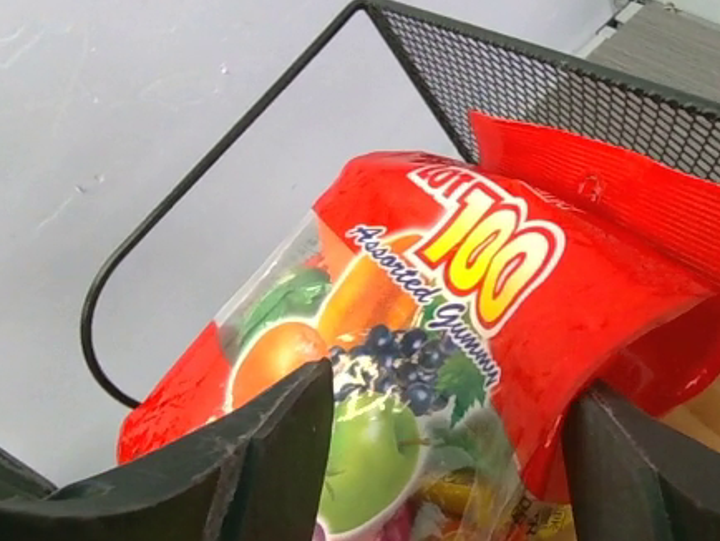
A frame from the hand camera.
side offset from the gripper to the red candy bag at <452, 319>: 0.1 inches to the right
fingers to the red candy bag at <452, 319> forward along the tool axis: 0.5 inches
